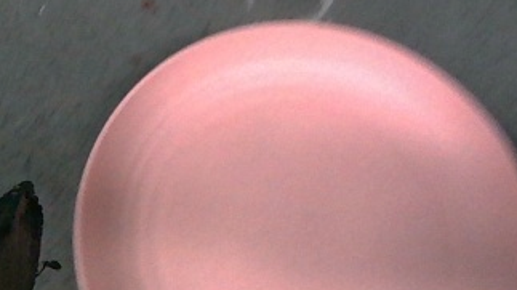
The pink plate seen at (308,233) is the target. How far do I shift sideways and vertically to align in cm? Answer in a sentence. Adjust 2.5 cm to the right and 16.5 cm down.
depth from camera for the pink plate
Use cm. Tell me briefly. Approximately 32.7 cm.
